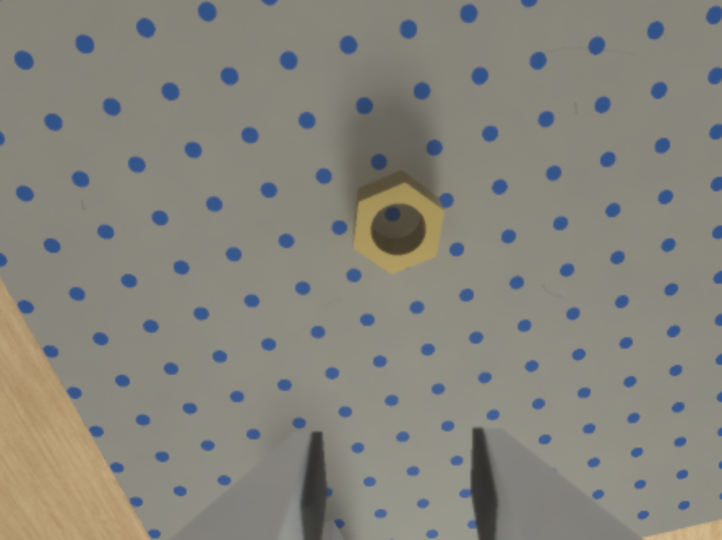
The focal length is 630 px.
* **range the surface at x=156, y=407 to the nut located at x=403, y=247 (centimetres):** 13.5
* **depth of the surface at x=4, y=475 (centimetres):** 142.3
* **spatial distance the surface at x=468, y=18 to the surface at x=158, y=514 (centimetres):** 26.6
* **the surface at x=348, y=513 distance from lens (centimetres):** 31.7
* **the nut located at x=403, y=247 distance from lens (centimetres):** 24.6
